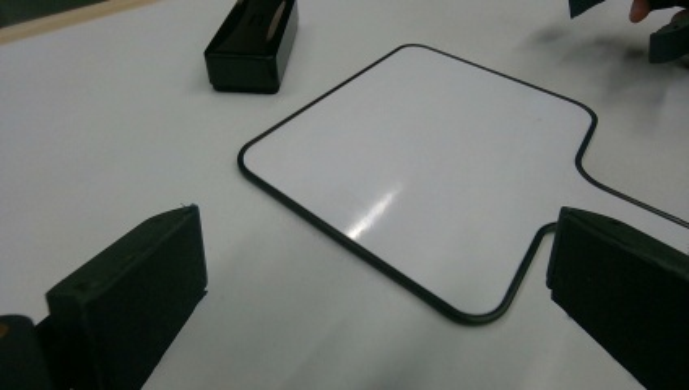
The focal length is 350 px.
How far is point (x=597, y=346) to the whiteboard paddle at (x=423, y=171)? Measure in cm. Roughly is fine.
11
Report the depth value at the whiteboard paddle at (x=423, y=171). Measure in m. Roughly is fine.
0.20
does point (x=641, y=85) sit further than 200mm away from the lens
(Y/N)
Y
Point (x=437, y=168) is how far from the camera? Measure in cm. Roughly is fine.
20
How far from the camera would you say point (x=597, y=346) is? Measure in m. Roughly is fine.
0.14
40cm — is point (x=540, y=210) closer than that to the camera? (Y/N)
Y
